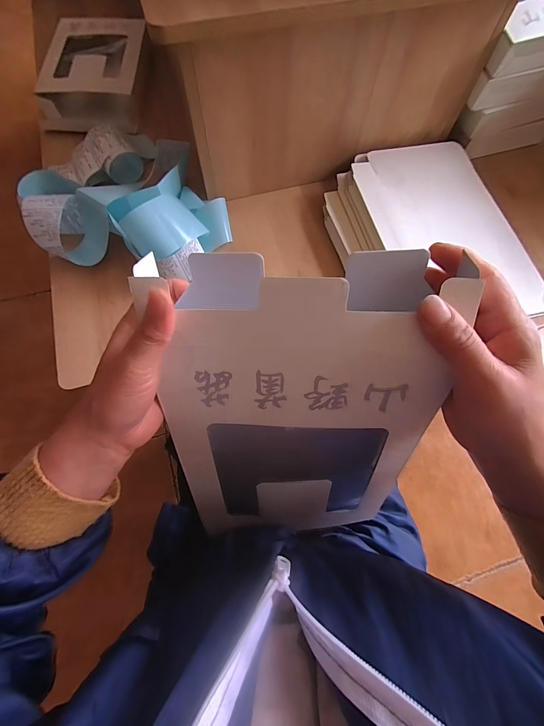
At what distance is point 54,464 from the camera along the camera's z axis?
0.214m

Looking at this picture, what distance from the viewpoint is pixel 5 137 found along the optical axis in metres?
1.359

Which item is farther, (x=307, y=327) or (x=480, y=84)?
(x=480, y=84)

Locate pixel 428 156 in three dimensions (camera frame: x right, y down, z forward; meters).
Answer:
(0.319, -0.421, 0.654)

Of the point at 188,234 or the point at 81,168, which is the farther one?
the point at 81,168

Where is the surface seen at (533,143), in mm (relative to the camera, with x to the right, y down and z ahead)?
(593, -496, 727)

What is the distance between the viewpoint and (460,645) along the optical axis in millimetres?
183

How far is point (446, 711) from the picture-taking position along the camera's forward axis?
6.35 inches

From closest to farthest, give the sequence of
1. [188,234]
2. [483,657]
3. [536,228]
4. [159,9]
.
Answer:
[483,657] < [159,9] < [188,234] < [536,228]

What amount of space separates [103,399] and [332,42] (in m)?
0.577

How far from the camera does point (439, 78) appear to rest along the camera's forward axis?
1.854ft

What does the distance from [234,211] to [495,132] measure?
56.3 centimetres

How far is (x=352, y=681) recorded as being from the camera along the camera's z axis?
153mm

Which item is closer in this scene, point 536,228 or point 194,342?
point 194,342

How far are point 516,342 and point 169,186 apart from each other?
0.628 meters

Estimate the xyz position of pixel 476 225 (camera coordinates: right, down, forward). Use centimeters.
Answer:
(37.9, -25.4, 59.6)

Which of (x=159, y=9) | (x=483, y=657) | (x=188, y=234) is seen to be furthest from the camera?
(x=188, y=234)

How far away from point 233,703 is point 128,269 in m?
0.636

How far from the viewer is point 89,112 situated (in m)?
0.748

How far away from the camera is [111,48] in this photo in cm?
74.9

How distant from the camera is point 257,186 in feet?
2.216

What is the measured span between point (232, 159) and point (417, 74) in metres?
0.345

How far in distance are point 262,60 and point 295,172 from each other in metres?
0.224
